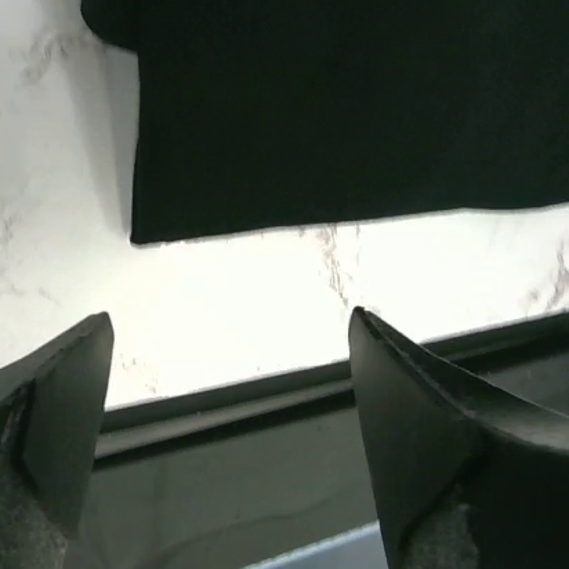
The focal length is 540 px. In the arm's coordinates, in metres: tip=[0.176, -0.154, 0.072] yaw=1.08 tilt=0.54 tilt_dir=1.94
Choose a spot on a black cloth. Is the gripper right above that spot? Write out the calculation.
Black cloth: at (341, 71)
Going straight down, the gripper lands at: (166, 233)
Offset right in the image ≈ 0.065 m
Offset up in the image ≈ 0.054 m
Image right, in the arm's axes = (cos(yaw), sin(yaw)) = (cos(1.08), sin(1.08)) = (0.471, 0.882)
Image up, in the arm's axes = (-sin(yaw), cos(yaw)) = (-0.882, 0.471)
Move = offset right × image right + offset up × image up = 0.065 × (0.471, 0.882) + 0.054 × (-0.882, 0.471) = (-0.017, 0.083) m
Goal = tip + move = (0.176, -0.154) + (-0.017, 0.083) = (0.159, -0.071) m
Distance to move = √((-0.017)² + 0.083²) = 0.085 m
Lined up (within 0.02 m)? 0.085 ≥ 0.02, so no
